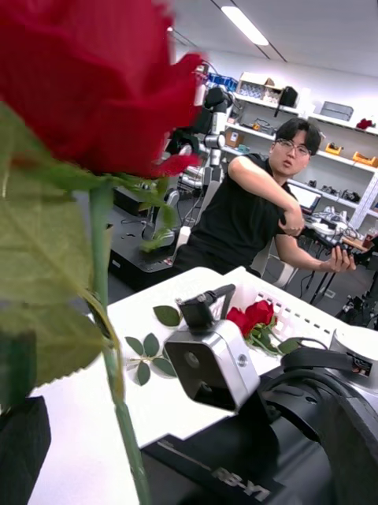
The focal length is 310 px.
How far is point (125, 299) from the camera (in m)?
0.733
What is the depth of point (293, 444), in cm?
16.4
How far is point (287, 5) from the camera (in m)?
3.478
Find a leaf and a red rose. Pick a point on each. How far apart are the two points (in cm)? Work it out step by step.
Leaf: at (164, 314), depth: about 70.1 cm
Red rose: at (263, 311), depth: about 71.7 cm
Difference across the image: about 22.7 cm
Depth difference = 71.7 - 70.1 = 1.6 cm
Distance = sqrt(difference across the image^2 + depth difference^2) = sqrt(22.7^2 + 1.6^2) = 22.8 cm
